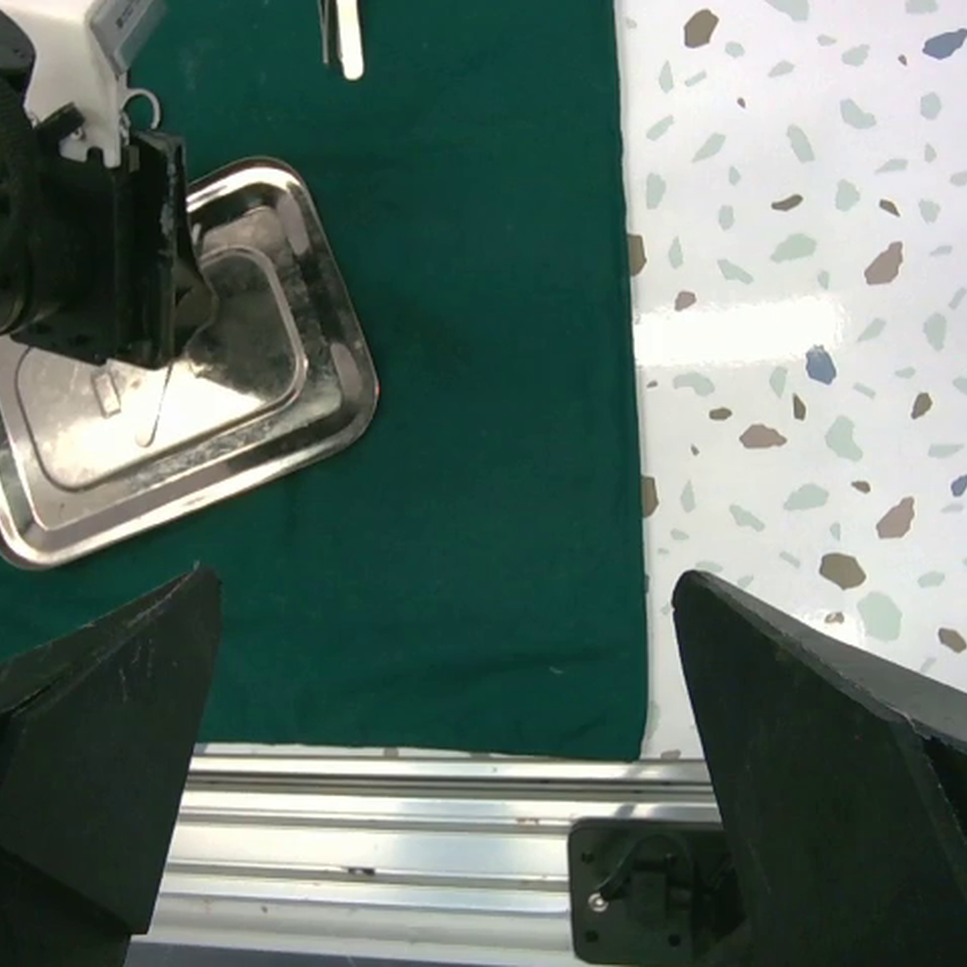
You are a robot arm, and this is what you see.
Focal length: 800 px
### How far is the cloth at (434,589) from the end of the gripper fingers, in inches? Round it. Answer in JSON.
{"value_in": 10}

